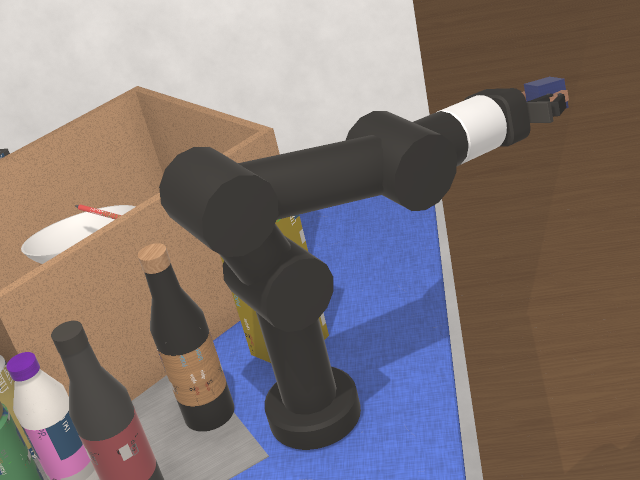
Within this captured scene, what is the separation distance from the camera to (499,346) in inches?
92.29

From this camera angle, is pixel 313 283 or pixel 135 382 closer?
pixel 313 283

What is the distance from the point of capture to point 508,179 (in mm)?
2961

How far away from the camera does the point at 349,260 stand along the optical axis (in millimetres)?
1309

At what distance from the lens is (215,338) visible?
4.005 ft

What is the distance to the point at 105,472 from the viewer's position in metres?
0.962

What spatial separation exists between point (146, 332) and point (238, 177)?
369mm

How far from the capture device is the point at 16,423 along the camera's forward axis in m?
1.064

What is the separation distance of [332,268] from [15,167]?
0.445 m

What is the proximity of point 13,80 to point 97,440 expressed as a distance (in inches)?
29.32

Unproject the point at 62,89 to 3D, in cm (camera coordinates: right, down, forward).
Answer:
(-39.9, -23.3, 148.2)

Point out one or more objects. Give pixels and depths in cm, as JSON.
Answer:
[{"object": "bottle", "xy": [185, 346], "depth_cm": 101.6}]

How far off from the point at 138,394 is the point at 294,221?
0.293 metres

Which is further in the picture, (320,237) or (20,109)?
(20,109)

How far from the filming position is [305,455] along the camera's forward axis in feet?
3.366

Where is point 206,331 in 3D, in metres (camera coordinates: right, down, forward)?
(-0.123, 0.099, 1.035)

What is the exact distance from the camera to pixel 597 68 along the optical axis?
345.7 cm

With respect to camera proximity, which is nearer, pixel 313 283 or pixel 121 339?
pixel 313 283
